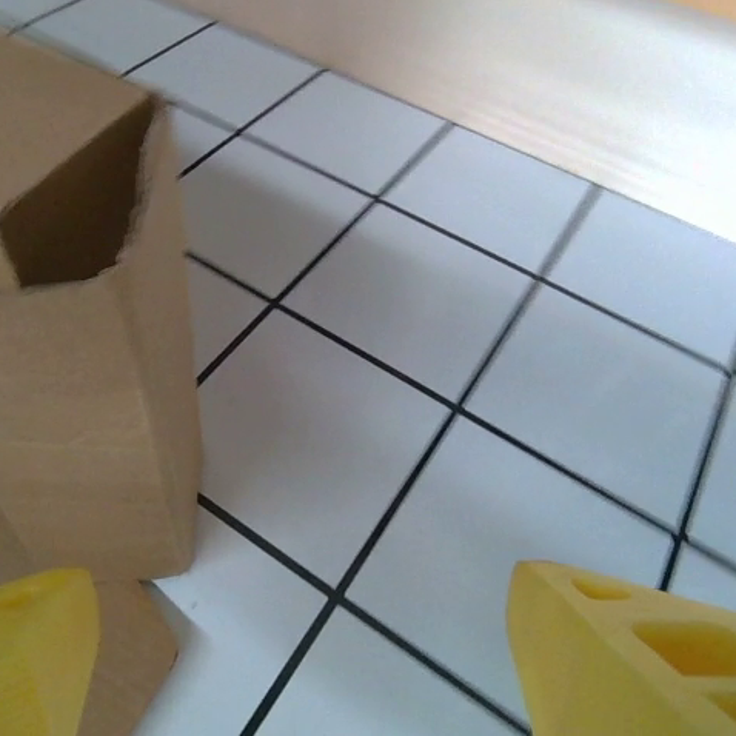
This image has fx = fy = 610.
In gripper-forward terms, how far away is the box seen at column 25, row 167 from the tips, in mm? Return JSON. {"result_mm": 49}
